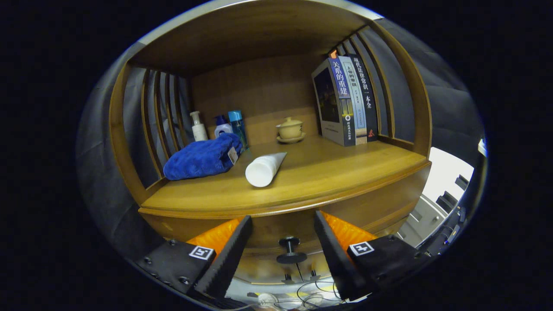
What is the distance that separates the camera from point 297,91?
0.443m

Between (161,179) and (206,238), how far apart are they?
0.885 ft

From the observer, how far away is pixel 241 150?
1.363 feet

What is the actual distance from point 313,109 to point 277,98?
13.9cm

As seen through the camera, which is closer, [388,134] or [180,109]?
[388,134]

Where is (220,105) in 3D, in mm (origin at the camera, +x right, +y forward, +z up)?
(-216, 441, 232)

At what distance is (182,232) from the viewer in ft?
0.512

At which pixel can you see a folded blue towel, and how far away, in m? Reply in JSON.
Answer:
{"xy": [203, 157], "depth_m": 0.248}

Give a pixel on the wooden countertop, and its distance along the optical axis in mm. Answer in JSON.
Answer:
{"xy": [328, 172], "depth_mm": 202}

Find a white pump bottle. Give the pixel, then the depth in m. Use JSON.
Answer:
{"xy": [198, 126], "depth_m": 0.410}

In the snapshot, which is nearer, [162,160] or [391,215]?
[391,215]

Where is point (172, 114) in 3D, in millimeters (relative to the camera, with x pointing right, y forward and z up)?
(-321, 302, 159)

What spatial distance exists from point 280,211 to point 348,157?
0.175 m

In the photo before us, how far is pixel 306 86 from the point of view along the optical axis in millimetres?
436

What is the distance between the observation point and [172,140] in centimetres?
30.7

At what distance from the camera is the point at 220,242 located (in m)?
0.086

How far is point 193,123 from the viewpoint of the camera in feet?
1.344

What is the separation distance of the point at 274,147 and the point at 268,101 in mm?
199

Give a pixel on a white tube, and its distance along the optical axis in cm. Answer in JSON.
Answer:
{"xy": [264, 169], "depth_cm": 18.5}

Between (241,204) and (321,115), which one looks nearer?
(241,204)

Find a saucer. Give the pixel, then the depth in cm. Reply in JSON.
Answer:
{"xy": [291, 140], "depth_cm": 40.1}

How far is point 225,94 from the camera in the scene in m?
0.429
